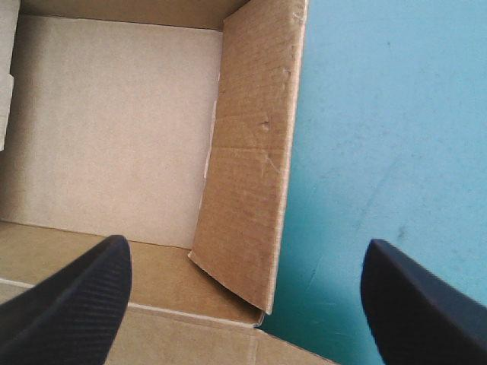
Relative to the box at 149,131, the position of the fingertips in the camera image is lower.
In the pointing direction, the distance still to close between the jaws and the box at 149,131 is 195 mm.
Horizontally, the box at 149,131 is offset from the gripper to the left.
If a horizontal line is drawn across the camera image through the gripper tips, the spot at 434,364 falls below it.
